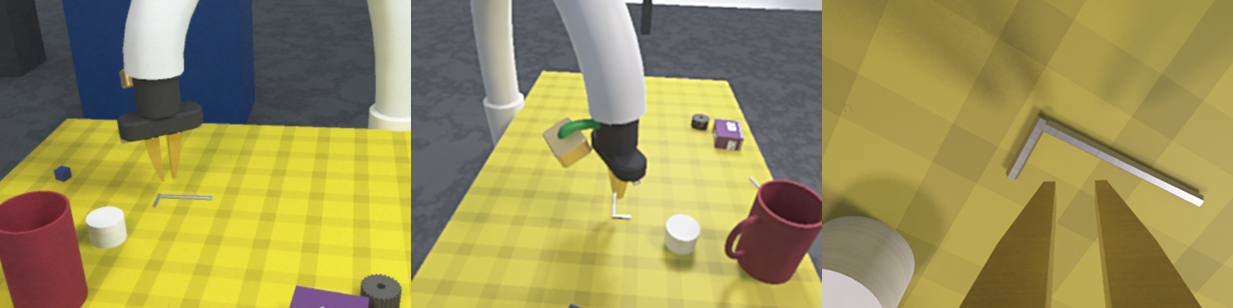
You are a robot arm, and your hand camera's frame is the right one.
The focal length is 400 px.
Question: How far must the end effector travel sideways and vertically to aim directly at the hex key?
Answer: Shift it 0.8 cm right and 0.2 cm up.

Question: Along the gripper's axis, how far is the hex key ahead of the jaws?
Answer: The hex key: 2.8 cm.

